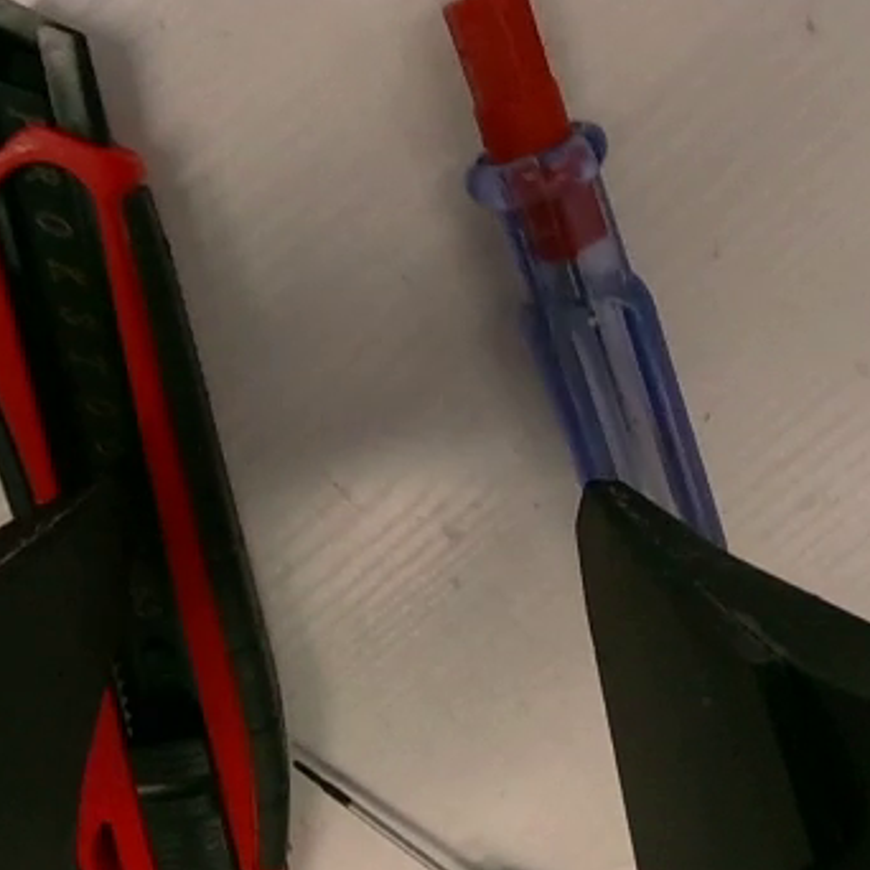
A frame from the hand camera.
To move the blue-handled screwdriver at (566, 270) onto the spot of the red-and-black utility knife at (153, 428) by the shortest path, which way does it go in the image, left or right?
A. right B. left
B.

In the camera's view, should the gripper head left or right to get from the blue-handled screwdriver at (566, 270) to the red-and-black utility knife at (153, 428)?
A. right B. left
B.

